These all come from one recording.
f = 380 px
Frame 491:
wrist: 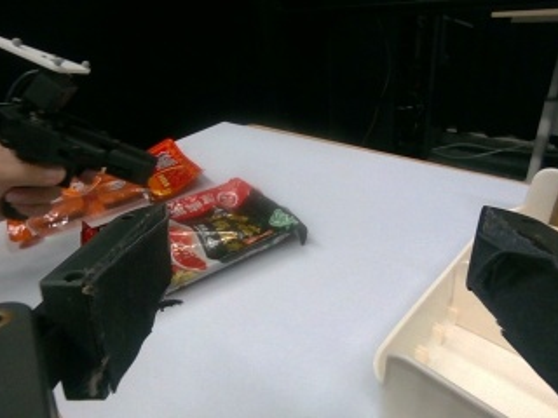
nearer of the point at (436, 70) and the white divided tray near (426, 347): the white divided tray near (426, 347)
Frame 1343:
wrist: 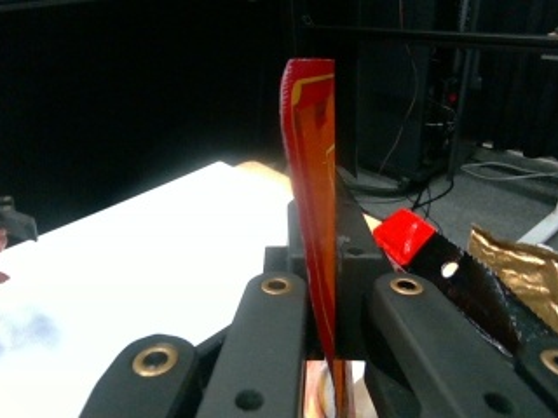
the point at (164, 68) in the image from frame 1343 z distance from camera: 1339 mm
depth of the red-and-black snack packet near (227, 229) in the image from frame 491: 404 mm
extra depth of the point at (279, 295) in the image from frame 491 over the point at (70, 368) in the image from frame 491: 272 mm
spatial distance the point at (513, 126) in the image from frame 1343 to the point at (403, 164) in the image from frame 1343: 754 mm
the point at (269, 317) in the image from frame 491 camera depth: 319 mm
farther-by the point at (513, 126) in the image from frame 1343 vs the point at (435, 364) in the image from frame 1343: 1949 mm
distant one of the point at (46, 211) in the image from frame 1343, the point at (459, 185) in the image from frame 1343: the point at (459, 185) in the image from frame 1343
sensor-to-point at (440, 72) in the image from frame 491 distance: 1567 mm
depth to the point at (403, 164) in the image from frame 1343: 1757 mm
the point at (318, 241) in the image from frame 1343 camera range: 70 mm
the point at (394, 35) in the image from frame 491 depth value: 1490 mm
